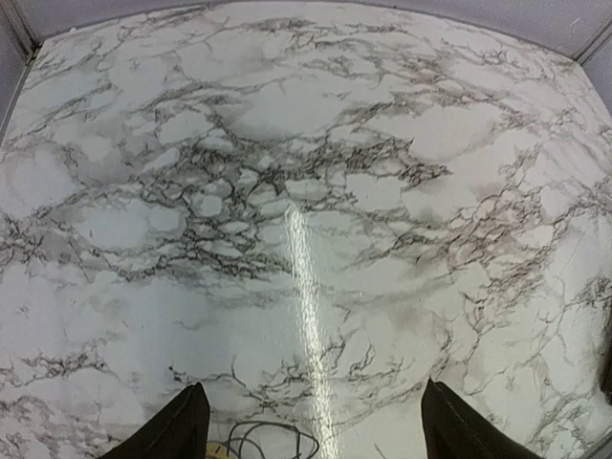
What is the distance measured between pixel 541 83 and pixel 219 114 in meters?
0.551

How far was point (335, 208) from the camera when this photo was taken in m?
0.297

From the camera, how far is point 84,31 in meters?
0.342

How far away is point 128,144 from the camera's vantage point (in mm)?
291

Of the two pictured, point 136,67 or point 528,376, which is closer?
point 528,376

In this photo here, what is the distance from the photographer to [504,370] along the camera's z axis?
26.8 cm

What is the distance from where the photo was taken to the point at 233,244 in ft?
0.899

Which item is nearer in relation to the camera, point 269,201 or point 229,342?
point 229,342

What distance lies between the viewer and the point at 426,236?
30.2 cm

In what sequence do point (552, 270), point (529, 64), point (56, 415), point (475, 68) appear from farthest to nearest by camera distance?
point (529, 64)
point (475, 68)
point (552, 270)
point (56, 415)

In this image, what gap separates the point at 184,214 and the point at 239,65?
19.7 cm

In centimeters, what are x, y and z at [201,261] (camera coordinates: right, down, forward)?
(-9.5, 2.2, 26.5)

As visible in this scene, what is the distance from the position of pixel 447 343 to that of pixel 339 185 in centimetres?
18.1

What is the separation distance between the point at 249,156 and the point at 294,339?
17.5 cm

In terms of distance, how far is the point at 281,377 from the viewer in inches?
9.61

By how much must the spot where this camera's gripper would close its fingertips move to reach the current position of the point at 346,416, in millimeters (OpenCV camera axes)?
(28, 97, 147)

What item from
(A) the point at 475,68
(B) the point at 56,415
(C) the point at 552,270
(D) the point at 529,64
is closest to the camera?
(B) the point at 56,415

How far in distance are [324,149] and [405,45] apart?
240mm

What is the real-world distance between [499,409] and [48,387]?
43.4 centimetres

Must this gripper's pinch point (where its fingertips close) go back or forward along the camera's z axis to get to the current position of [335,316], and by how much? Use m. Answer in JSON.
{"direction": "forward", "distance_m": 0.173}

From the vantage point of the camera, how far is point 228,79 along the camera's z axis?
333 millimetres

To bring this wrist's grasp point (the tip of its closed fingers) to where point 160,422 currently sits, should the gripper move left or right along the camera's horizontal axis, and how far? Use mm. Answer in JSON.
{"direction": "left", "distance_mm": 41}

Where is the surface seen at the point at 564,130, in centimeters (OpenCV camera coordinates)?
(42.3, -17.7, 40.7)

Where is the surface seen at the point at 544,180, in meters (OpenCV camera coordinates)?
(0.317, -0.076, 0.357)

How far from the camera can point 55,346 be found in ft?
0.719

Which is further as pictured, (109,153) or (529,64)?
(529,64)

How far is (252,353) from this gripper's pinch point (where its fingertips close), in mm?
167
